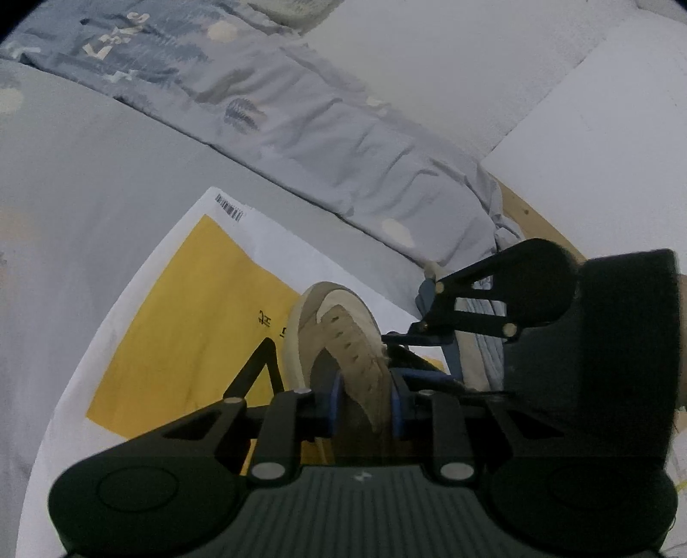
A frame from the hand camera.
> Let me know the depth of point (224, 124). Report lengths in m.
approximately 0.480 meters
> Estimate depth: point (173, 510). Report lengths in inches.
approximately 1.6 inches
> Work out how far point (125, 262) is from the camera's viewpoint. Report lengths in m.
approximately 0.178 meters
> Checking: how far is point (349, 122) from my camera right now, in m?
approximately 0.742 meters
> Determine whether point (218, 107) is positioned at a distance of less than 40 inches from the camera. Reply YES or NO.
YES
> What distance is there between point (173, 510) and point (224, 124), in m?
approximately 0.605 meters
